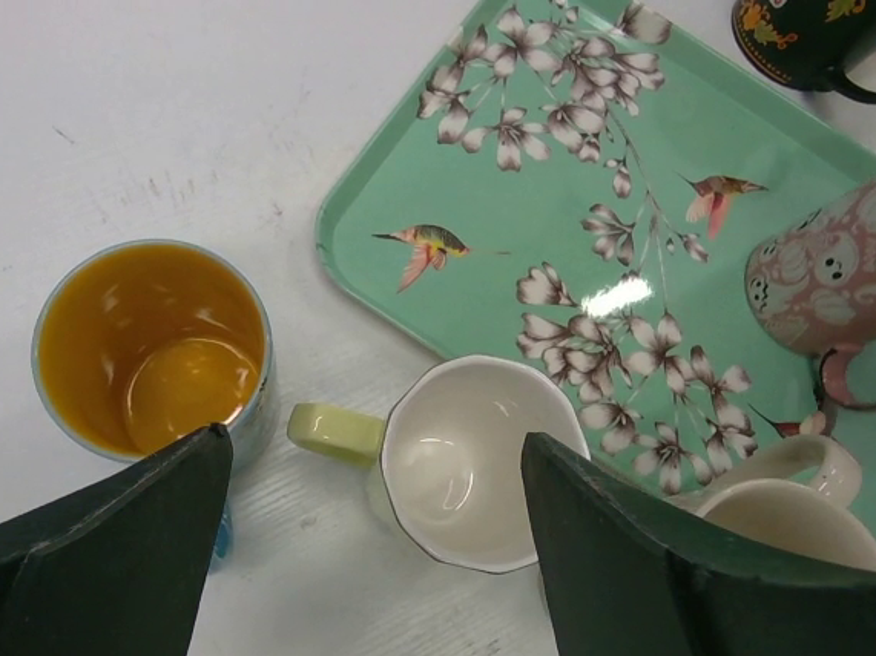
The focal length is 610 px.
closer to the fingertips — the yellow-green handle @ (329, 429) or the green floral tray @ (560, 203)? yellow-green handle
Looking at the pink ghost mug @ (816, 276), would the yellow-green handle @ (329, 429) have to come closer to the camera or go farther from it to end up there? farther
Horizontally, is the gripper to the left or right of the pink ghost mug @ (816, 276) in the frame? left
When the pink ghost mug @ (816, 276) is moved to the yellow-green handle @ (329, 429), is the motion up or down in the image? down
